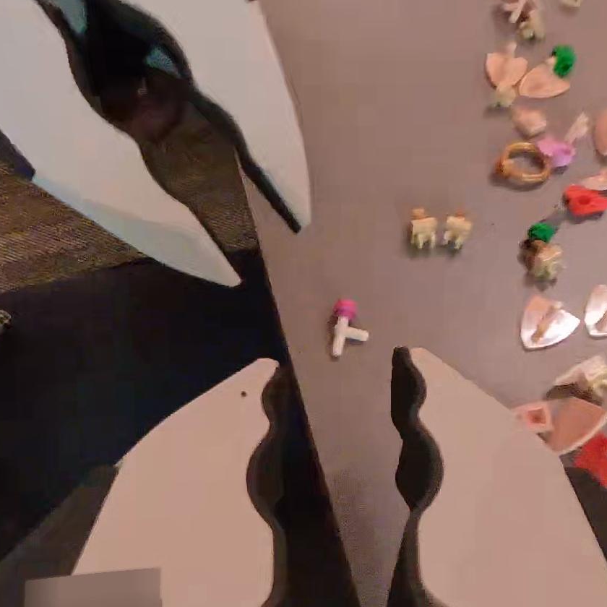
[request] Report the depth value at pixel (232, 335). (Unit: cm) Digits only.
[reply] 22.0
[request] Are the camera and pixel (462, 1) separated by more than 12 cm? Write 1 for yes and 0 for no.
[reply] 1
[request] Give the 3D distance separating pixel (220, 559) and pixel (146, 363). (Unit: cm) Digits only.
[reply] 17.5
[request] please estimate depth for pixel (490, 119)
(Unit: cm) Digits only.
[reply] 23.2
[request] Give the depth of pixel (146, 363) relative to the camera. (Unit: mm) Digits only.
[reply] 240
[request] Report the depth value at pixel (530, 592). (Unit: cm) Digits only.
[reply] 6.5
